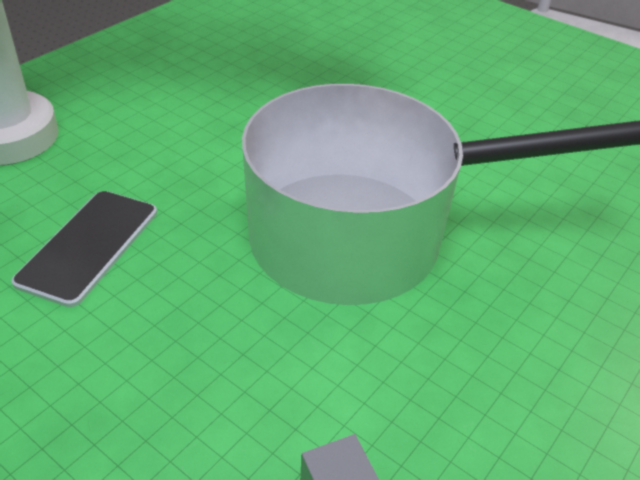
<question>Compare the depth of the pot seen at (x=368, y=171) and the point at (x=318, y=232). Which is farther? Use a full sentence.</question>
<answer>Out of the pot seen at (x=368, y=171) and the point at (x=318, y=232), the one further from the camera is the pot seen at (x=368, y=171).</answer>
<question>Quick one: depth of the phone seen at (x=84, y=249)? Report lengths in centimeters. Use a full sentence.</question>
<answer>The scene depth at the phone seen at (x=84, y=249) is 67.8 centimeters.</answer>
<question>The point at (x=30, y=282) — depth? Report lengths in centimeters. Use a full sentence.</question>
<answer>The camera is separated from the point at (x=30, y=282) by 64.4 centimeters.</answer>
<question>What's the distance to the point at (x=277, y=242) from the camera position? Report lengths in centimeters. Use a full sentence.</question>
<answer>The camera's distance to the point at (x=277, y=242) comes out to 62.8 centimeters.</answer>
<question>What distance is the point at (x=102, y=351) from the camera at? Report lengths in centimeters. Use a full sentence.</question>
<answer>From where the picture was taken, the point at (x=102, y=351) is about 60.0 centimeters away.</answer>
